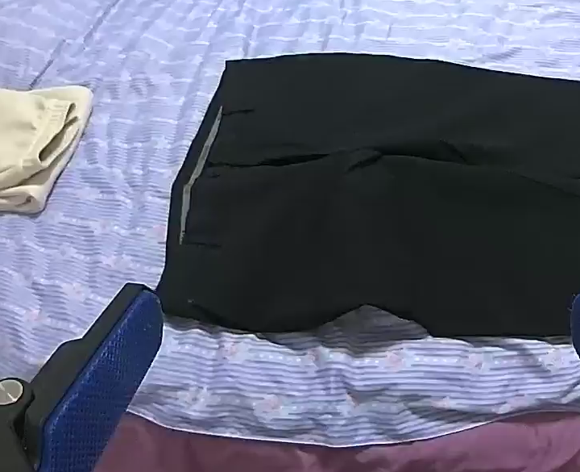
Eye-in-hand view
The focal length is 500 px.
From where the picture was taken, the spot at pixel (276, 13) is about 87.1 centimetres away.
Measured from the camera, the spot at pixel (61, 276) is 57.9 centimetres away.
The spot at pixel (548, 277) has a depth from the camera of 49.6 centimetres.
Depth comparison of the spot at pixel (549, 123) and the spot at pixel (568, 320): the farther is the spot at pixel (549, 123).
